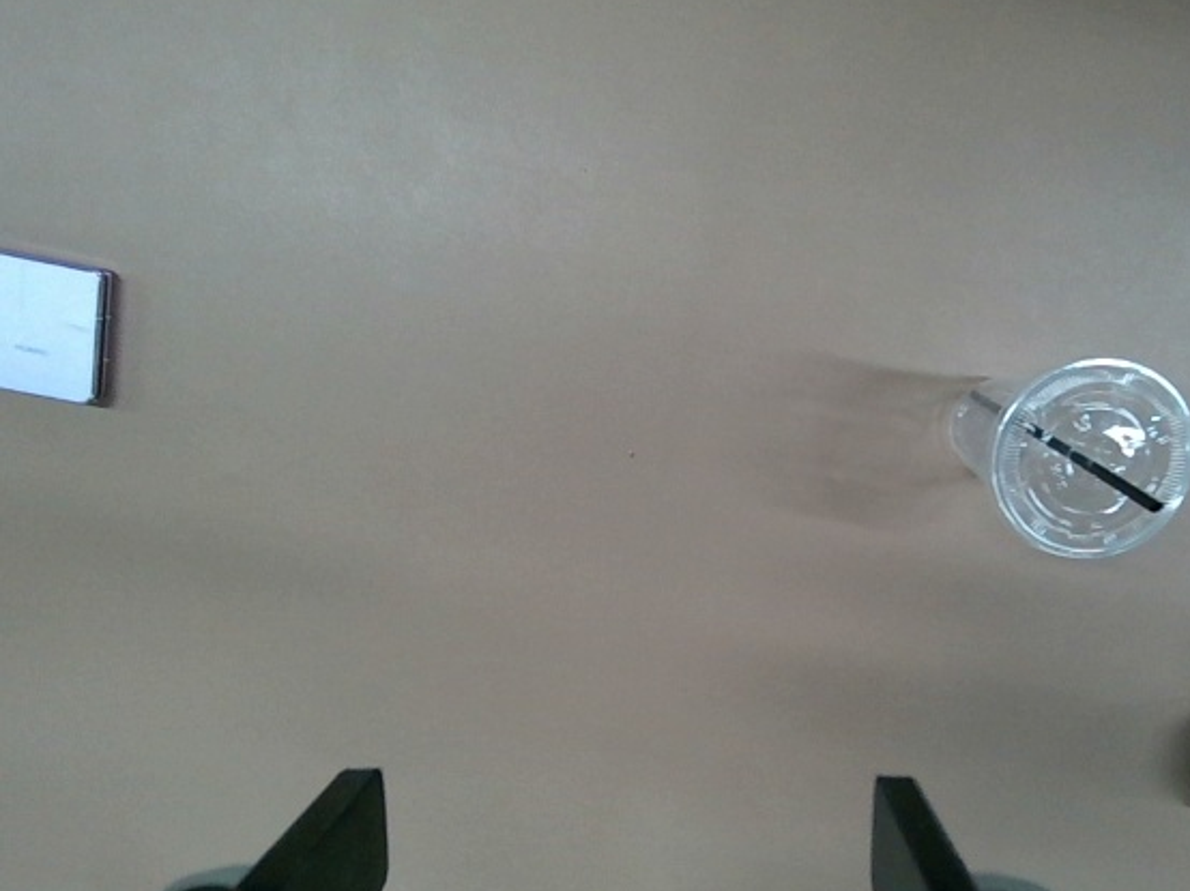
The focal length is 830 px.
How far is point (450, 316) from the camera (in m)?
0.526
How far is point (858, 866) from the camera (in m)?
0.598
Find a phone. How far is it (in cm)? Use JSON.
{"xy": [50, 325], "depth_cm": 51.8}
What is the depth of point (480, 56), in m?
0.496
